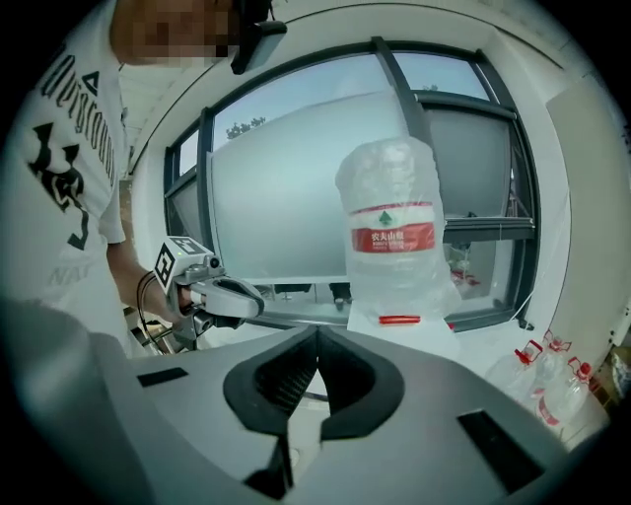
Q: So which is further, the point at (401, 137) or the point at (301, 207)?
A: I'd go with the point at (301, 207).
Q: Q: distance between the point at (392, 196) and the point at (319, 204)?
A: Around 68.5 cm.
Q: Let me check the distance from the point at (280, 310) to the point at (301, 207).
A: Around 100.0 cm, point to point.
